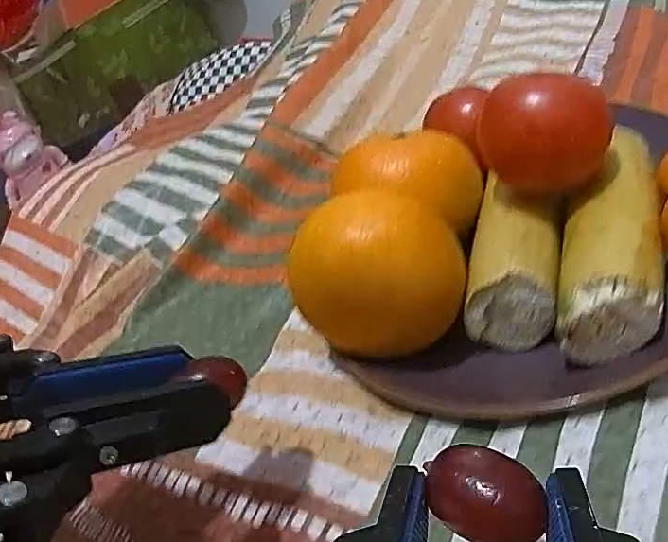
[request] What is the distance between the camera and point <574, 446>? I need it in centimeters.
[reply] 16.0 cm.
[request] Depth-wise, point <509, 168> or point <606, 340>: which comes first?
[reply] Point <606, 340>.
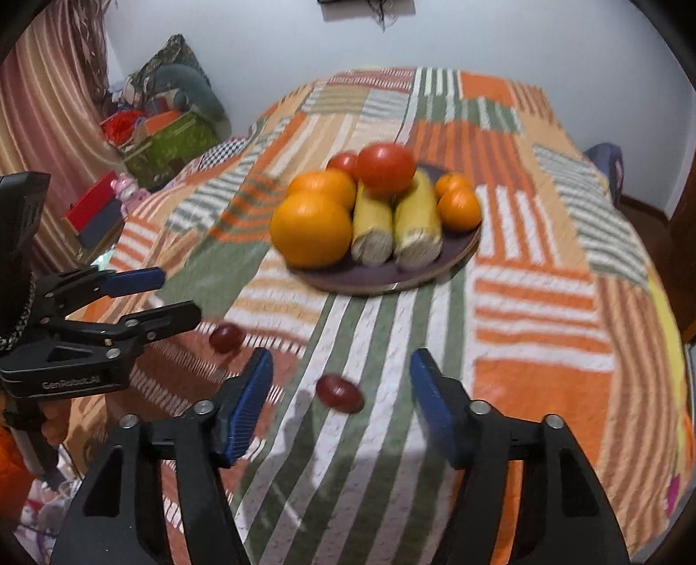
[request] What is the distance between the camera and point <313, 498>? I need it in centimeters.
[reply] 10.4 cm.
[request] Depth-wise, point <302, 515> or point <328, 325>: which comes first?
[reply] Point <302, 515>.
